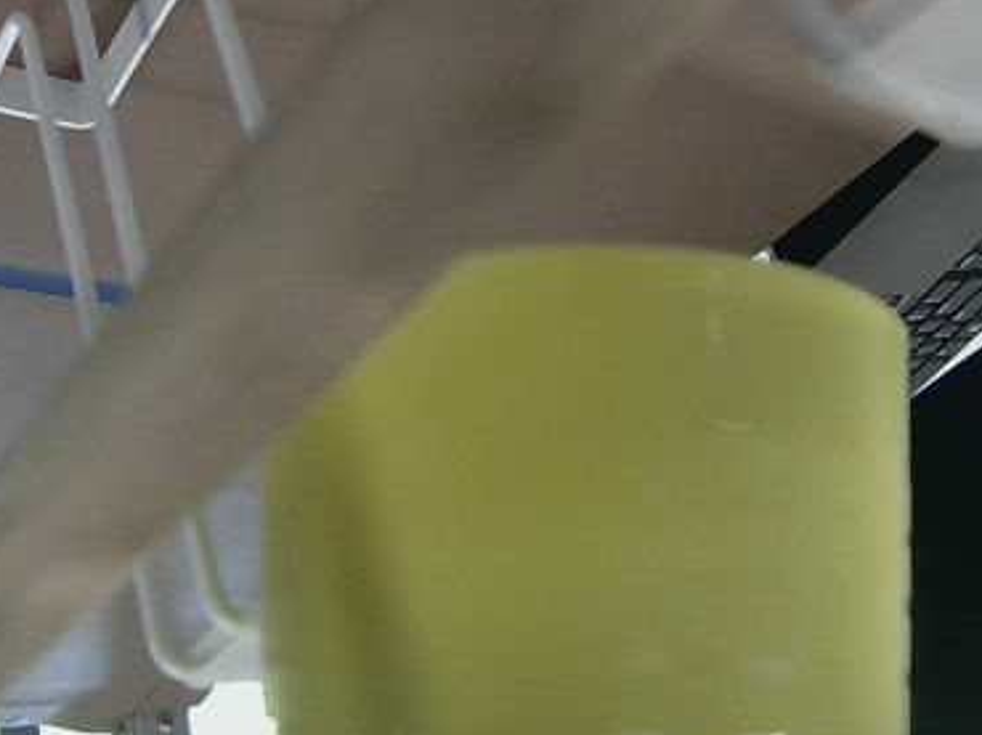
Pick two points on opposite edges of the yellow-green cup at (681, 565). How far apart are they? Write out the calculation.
Physical span ~ 6.0 cm
Opposite edges: (264, 565), (906, 565)
Span in pixels = 906 - 264 = 642 px
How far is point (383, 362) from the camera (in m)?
0.103
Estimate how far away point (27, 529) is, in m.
0.086
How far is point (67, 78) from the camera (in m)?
0.288
